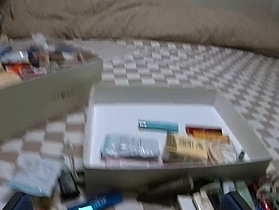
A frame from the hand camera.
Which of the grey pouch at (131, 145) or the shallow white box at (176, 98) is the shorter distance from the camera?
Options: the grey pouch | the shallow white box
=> the grey pouch
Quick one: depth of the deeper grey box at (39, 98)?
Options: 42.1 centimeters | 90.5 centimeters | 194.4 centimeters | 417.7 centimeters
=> 42.1 centimeters
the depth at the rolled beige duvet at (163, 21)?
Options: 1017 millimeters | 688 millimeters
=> 1017 millimeters
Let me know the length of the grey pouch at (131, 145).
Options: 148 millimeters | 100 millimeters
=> 100 millimeters
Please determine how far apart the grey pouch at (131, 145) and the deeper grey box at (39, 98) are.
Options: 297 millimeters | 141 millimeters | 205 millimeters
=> 205 millimeters
